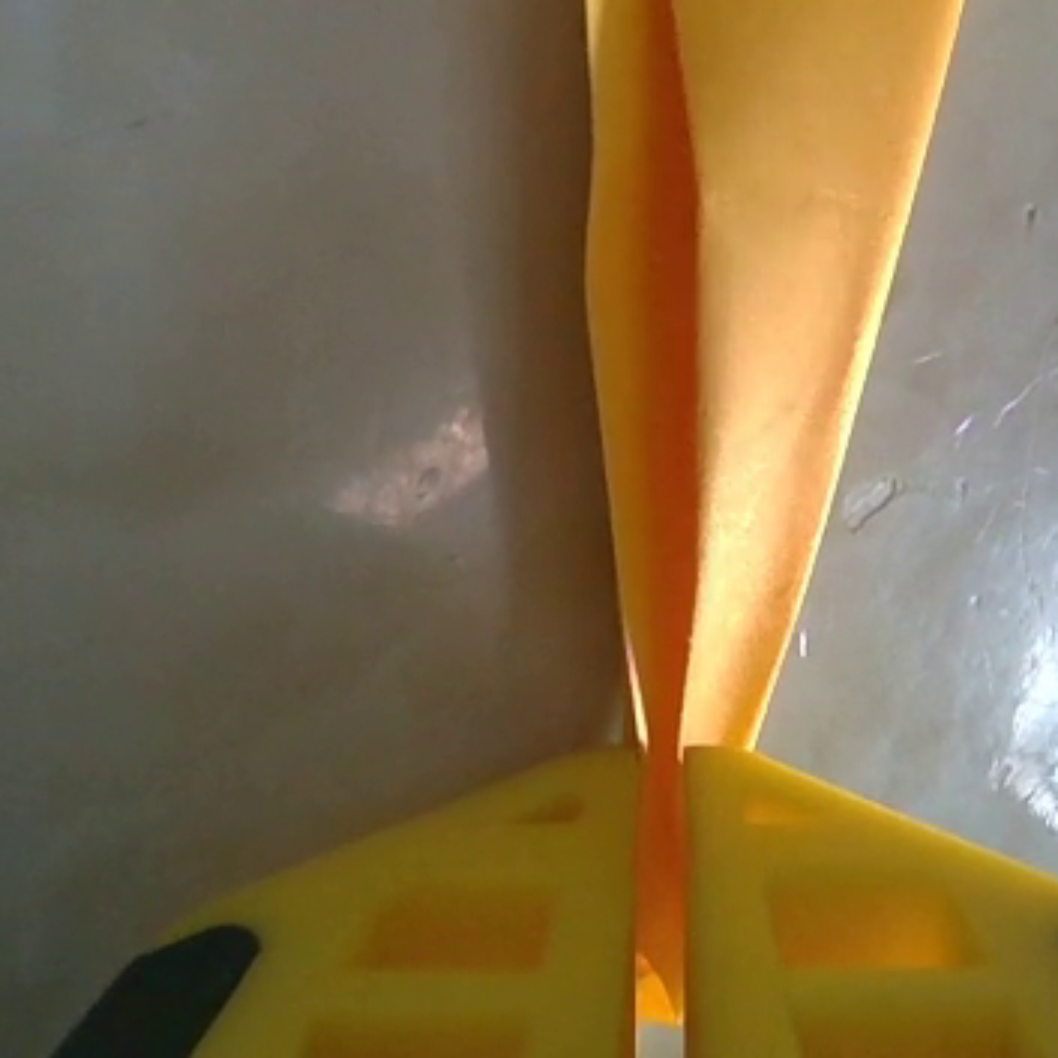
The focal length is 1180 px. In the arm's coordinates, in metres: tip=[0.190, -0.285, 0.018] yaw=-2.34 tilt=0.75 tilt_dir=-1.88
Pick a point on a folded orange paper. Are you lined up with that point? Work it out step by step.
Folded orange paper: at (792, 100)
Spot straight below the gripper: (612, 779)
Gap right in the image ≈ 0.013 m
Gap up in the image ≈ 0.056 m
Image right, in the arm's axes = (cos(yaw), sin(yaw)) = (cos(-2.34), sin(-2.34)) = (-0.696, -0.718)
Image up, in the arm's axes = (-sin(yaw), cos(yaw)) = (0.718, -0.696)
Move = gap right × image right + gap up × image up = 0.013 × (-0.696, -0.718) + 0.056 × (0.718, -0.696) = (0.031, -0.048) m
New position = tip + move = (0.190, -0.285) + (0.031, -0.048) = (0.221, -0.333) m
Length of the move = √(0.031² + (-0.048)²) = 0.057 m
Lined up (within 0.02 m)? 0.057 ≥ 0.02, so no
